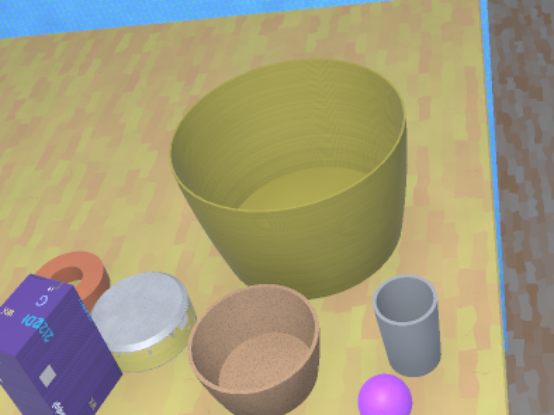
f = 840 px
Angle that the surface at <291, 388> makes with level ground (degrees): 80
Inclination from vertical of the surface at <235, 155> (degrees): 9
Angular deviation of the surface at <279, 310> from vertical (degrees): 11
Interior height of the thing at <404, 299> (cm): 6.2
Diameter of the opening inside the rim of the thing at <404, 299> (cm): 4.2
